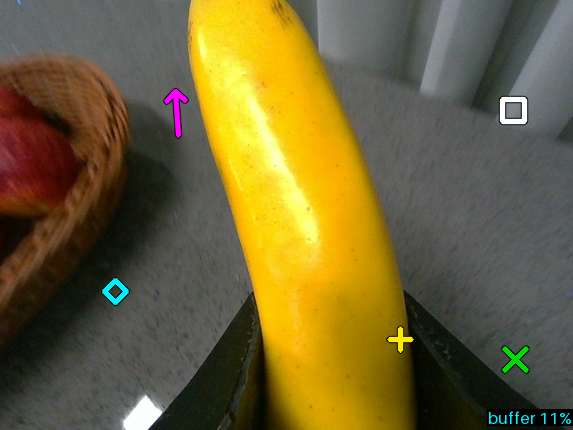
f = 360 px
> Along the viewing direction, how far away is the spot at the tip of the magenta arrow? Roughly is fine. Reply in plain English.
It's 37 cm away.
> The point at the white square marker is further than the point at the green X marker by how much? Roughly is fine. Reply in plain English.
by 7 cm
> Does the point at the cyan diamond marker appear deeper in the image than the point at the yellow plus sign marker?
yes
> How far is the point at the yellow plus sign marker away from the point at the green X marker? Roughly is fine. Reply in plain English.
Approximately 18 cm.
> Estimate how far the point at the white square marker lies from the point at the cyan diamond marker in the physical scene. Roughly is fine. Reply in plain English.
approx 34 cm
